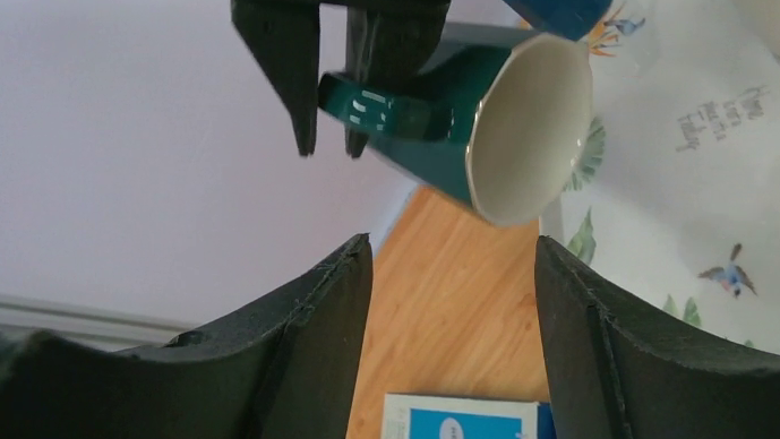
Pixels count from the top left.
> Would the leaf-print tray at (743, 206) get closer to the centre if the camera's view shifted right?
Yes.
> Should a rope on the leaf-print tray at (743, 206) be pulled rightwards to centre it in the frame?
No.
